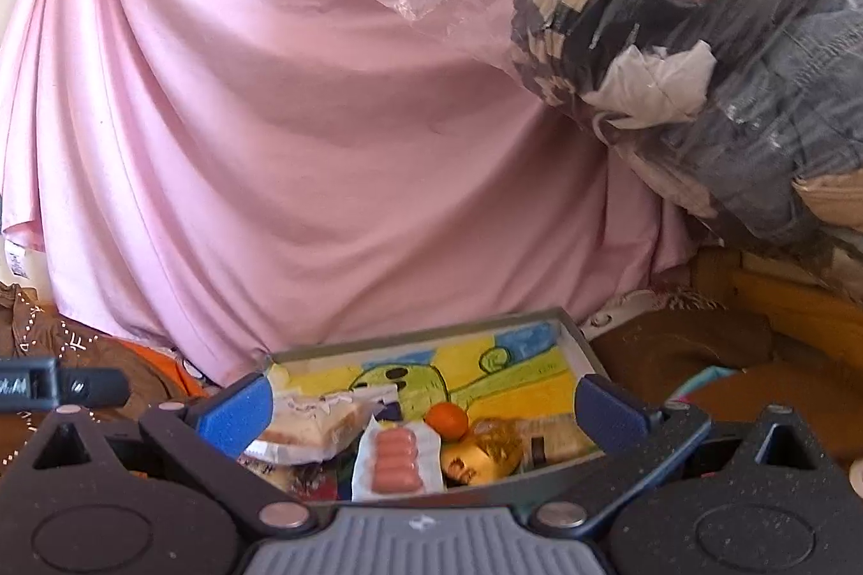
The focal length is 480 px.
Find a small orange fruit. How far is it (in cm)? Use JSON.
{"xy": [446, 421], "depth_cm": 37.0}
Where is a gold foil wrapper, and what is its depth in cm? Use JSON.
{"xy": [486, 452], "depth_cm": 33.7}
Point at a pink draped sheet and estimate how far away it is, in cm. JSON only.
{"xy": [305, 127], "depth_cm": 54.0}
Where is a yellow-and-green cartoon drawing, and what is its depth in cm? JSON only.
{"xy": [536, 375], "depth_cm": 45.0}
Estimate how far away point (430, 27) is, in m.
0.470
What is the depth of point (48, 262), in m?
0.504
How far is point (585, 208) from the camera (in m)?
0.546
